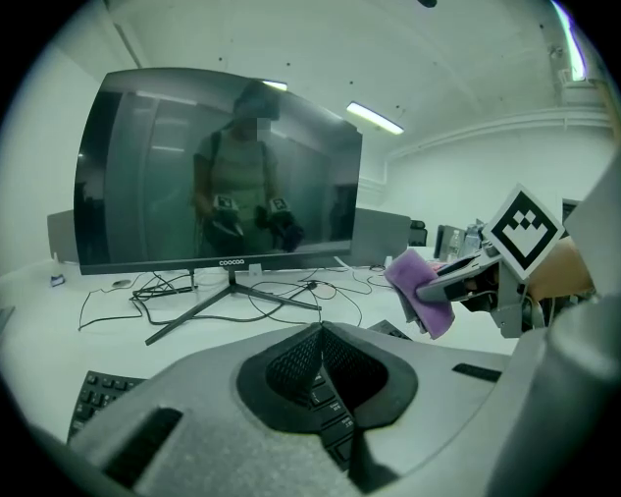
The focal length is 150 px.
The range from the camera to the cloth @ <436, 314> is 0.162 meters.
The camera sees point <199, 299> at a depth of 0.300 meters.
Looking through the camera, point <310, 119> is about 0.263 meters away.
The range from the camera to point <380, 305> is 0.326 meters.
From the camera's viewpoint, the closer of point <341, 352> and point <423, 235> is point <341, 352>.
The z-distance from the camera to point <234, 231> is 0.247 meters.
